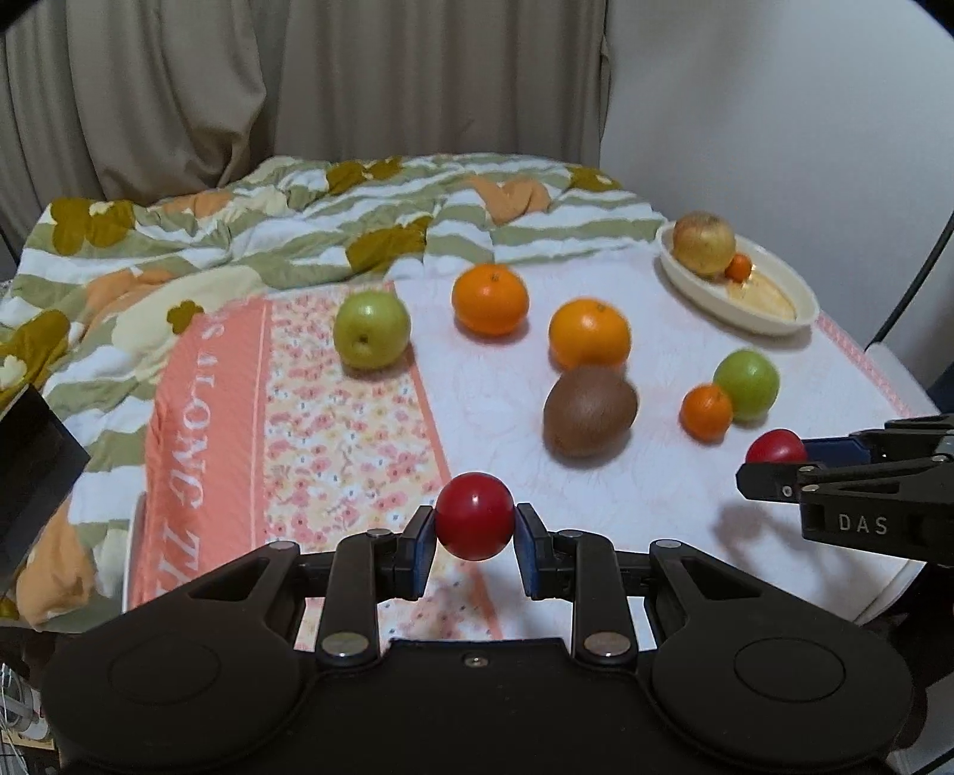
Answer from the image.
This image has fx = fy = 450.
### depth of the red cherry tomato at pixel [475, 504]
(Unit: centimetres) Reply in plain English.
Relative to the camera, the red cherry tomato at pixel [475, 504] sits at a depth of 13.8 centimetres.

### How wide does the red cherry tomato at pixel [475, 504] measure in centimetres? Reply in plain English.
The true width of the red cherry tomato at pixel [475, 504] is 2.6 centimetres.

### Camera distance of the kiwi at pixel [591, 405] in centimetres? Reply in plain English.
The z-distance from the camera to the kiwi at pixel [591, 405] is 24.6 centimetres.

